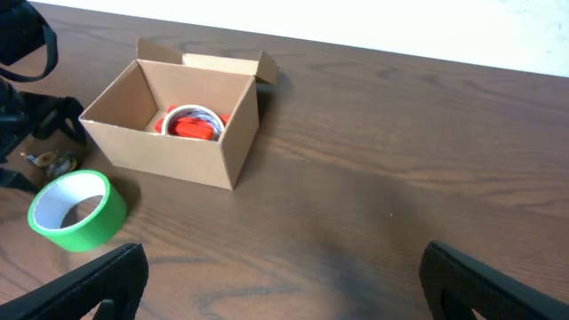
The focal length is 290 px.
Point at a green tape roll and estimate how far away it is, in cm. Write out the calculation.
Position in the image: (84, 183)
Endpoints: (53, 181), (100, 243)
Size in pixels = √((100 - 53)² + (243 - 181)²) = 78 px
Physical size ≈ 9.8 cm
Depth = focal length × physical size / size in pixels = 290 × 9.8 / 78 = 36.4 cm
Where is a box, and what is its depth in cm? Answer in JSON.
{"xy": [171, 76], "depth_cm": 43.4}
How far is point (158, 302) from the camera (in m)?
0.31
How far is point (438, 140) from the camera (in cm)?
46.1
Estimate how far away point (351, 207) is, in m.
0.39
